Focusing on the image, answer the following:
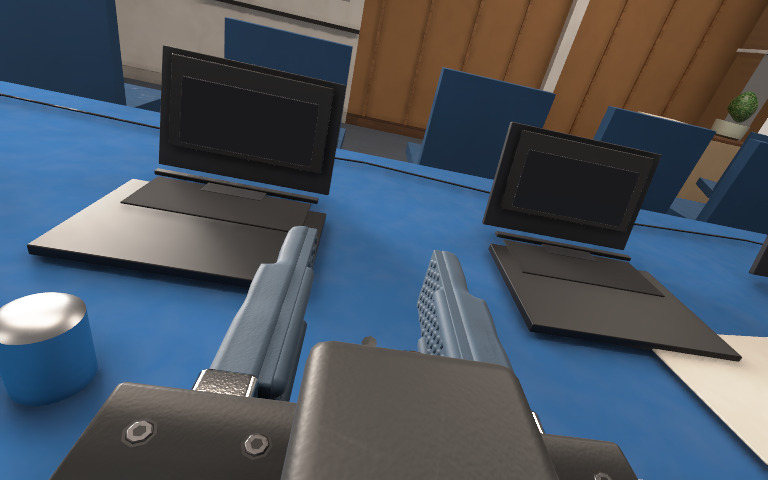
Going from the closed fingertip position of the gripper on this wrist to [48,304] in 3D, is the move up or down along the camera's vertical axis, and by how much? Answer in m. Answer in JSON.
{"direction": "down", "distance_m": 0.039}

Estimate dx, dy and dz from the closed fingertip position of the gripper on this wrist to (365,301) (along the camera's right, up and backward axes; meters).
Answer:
(-0.019, -0.070, -0.349)

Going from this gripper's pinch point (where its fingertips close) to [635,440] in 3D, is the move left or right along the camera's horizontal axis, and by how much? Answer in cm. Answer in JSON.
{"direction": "right", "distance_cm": 26.8}

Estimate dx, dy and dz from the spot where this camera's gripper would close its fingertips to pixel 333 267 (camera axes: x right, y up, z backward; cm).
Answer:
(-6.8, -2.9, -40.3)

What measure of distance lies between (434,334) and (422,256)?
516mm

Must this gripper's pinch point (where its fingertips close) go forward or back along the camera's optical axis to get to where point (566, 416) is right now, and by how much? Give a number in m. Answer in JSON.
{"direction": "forward", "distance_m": 0.251}

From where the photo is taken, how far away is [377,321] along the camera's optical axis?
477 mm

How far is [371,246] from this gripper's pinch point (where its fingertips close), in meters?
0.479

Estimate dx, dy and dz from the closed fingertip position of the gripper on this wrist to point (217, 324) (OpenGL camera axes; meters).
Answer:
(-0.176, -0.081, -0.261)

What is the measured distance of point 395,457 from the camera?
0.136ft

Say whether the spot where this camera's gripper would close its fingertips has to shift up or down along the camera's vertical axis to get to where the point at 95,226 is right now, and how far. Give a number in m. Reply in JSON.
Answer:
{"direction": "up", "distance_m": 0.029}

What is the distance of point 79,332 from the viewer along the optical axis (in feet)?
1.001

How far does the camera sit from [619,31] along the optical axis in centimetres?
417.4

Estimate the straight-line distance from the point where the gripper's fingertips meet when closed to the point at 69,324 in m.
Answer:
0.279

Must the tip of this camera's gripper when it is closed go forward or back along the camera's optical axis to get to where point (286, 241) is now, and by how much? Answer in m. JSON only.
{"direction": "back", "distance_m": 0.022}

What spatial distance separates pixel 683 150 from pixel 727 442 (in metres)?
1.707

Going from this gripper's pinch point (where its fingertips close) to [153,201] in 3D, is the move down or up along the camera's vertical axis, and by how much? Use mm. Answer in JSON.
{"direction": "up", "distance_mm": 69}

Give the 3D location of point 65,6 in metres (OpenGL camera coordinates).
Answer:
(-1.162, 0.852, -1.400)

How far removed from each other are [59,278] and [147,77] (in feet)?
15.854

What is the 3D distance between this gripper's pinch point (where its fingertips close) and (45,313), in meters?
0.291
